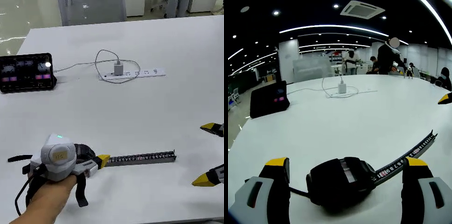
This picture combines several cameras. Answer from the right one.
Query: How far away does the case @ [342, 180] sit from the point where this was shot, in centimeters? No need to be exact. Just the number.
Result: 8
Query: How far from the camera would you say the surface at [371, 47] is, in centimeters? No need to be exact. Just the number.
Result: 515
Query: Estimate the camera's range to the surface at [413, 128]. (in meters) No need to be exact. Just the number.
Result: 0.25
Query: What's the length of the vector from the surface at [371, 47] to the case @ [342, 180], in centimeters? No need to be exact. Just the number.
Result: 689
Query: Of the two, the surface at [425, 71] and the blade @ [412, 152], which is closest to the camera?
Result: blade @ [412, 152]
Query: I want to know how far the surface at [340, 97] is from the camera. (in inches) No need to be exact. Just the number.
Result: 20
